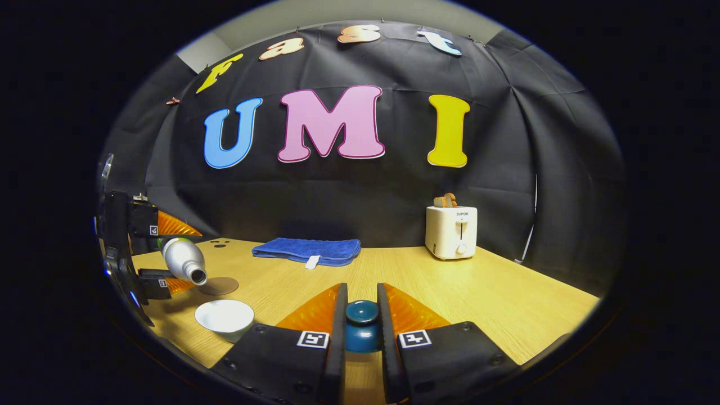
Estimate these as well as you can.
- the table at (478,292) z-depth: 0.255 meters.
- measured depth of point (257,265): 0.445 meters.
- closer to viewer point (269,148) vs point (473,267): Point (473,267).
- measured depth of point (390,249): 0.648 meters.
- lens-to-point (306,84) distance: 0.505 meters.
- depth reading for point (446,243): 0.450 meters.
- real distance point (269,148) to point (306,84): 0.314 meters.
